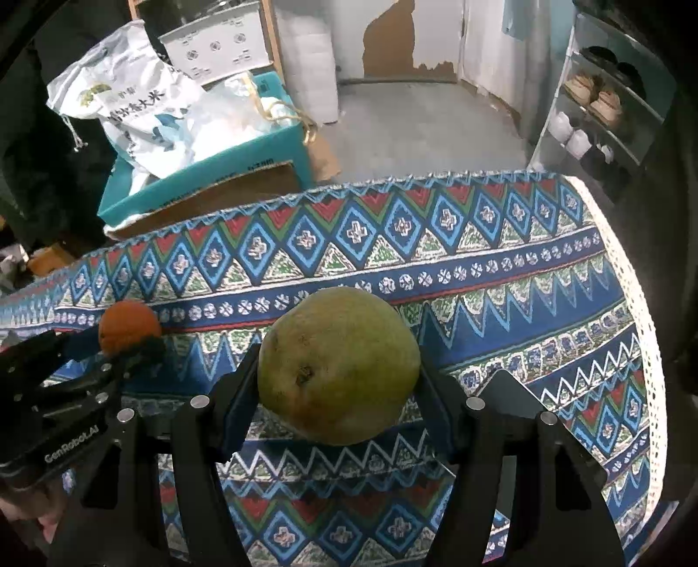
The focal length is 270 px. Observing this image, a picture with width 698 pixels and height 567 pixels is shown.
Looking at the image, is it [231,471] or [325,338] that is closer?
[325,338]

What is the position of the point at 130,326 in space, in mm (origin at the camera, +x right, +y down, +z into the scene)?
(-124, 27, 125)

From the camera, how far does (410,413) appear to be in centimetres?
14.8

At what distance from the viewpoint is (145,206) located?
12.35 inches

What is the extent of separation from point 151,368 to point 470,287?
249 millimetres

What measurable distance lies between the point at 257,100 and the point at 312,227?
0.709ft

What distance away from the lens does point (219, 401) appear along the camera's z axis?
72 millimetres

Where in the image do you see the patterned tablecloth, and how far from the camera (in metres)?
(501, 279), 0.175 metres

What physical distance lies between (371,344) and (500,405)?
12.4 cm

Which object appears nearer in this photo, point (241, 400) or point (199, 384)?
point (241, 400)

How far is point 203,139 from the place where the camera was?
1.074ft

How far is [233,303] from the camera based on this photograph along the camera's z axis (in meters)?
0.183

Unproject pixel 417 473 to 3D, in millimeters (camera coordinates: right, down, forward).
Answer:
(49, 116, 129)

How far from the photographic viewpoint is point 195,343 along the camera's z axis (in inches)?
6.88

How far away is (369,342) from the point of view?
0.246ft

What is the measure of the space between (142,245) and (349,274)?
0.623 feet

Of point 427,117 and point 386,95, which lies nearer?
point 427,117

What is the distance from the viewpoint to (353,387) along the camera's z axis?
0.228 ft
